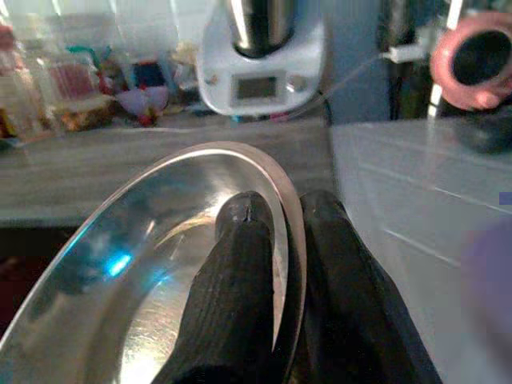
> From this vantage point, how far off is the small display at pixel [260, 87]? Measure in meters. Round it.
That's 0.69 m.
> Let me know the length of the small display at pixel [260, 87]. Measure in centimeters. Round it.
Maybe 8 cm.
